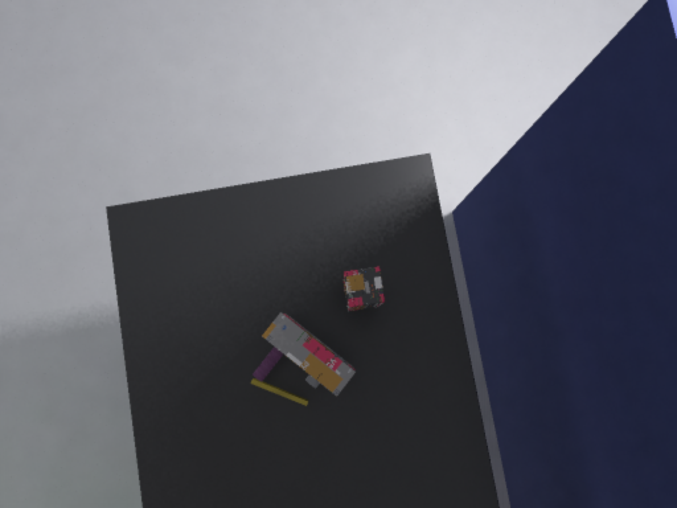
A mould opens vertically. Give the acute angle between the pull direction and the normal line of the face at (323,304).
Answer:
Approximately 0°.
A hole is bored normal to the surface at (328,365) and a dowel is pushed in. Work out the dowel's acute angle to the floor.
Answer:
Approximately 90°.
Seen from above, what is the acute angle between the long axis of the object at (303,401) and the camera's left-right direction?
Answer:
Approximately 21°.
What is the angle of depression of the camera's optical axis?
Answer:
Approximately 83°.
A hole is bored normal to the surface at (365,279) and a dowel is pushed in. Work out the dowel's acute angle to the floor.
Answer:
Approximately 90°.
